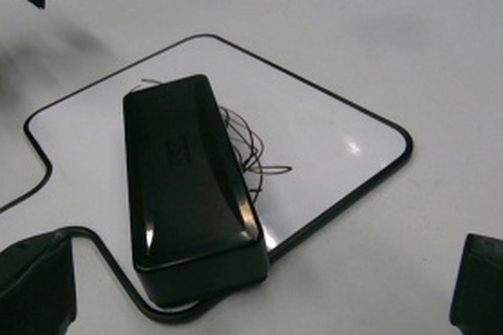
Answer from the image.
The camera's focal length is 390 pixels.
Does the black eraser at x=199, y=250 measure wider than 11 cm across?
no
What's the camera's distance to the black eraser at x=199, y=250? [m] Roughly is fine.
0.14
